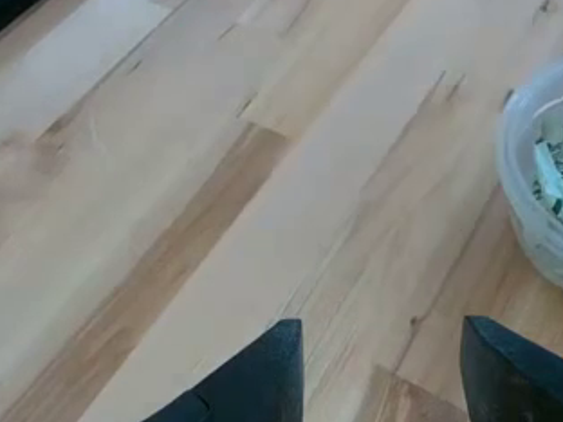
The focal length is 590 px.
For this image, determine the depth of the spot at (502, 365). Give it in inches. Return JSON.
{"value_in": 3.2}

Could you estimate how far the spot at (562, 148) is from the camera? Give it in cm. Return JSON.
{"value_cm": 21.2}

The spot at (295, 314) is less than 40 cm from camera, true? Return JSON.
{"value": true}

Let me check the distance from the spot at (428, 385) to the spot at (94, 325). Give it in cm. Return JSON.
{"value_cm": 14.3}

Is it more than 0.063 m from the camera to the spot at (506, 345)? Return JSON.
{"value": true}

